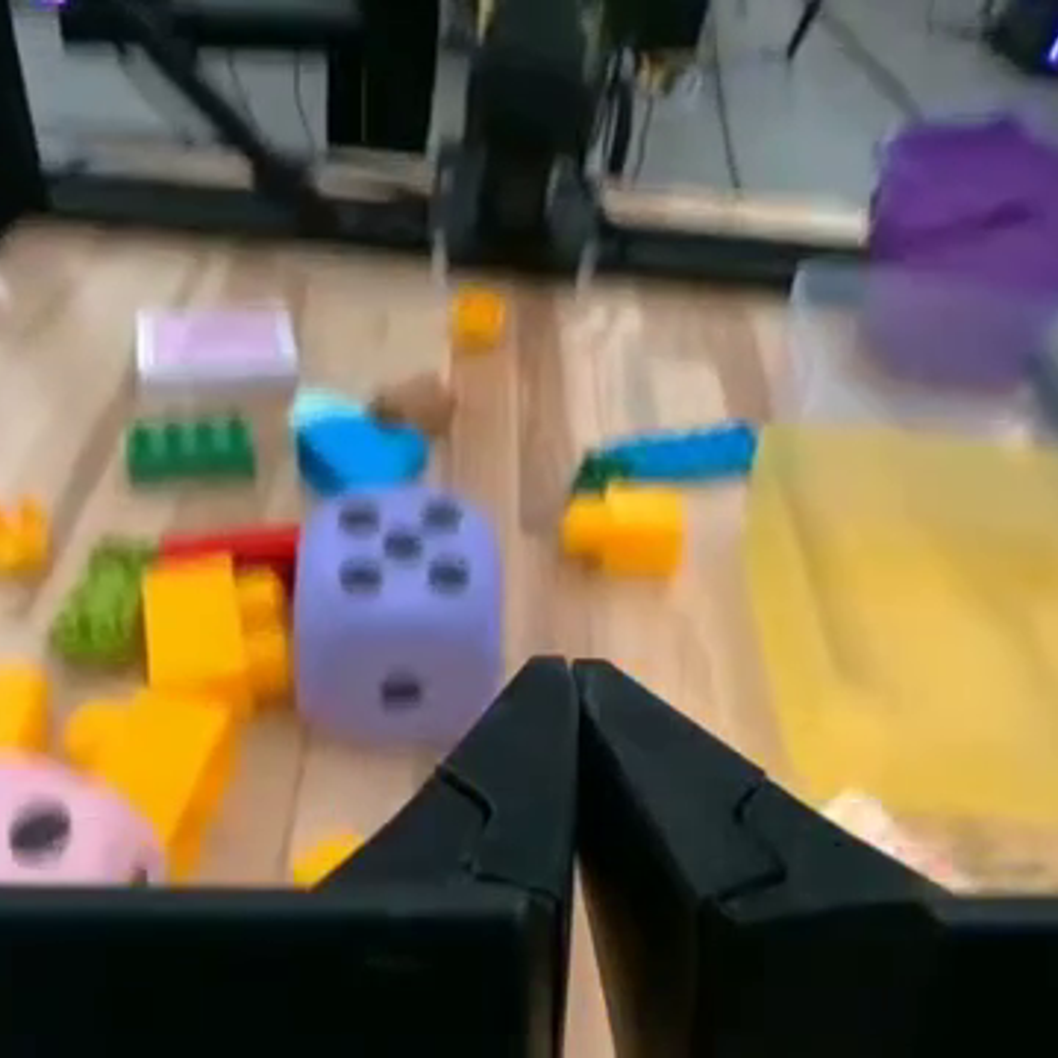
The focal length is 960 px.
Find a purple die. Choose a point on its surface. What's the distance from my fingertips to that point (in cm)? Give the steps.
Where the fingertips would meet: pixel (576, 694), depth ≈ 10.9 cm
Purple die: pixel (401, 556), depth ≈ 37.3 cm
Ahead = object depth - fingertip depth = 37.3 - 10.9 = 26.4 cm
Right of the fingertips ≈ -4.3 cm
Down from the fingertips ≈ -0.9 cm
Straight-line distance = √(ahead² + right² + down²) = √(26.4² + (-4.3)² + (-0.9)²) = 26.8 cm
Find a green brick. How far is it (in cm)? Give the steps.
Pixel: (183, 451)
Edges: (127, 452), (250, 447)
Apparent span = √((250 - 127)² + (452 - 447)²) = 123 px
Actual span ≈ 6.1 cm
Depth = focal length × actual span / apparent span = 960 × 6.1 / 123 = 47.6 cm
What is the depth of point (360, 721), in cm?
37.3
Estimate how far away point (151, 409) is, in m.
0.54
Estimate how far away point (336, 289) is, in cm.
65.9
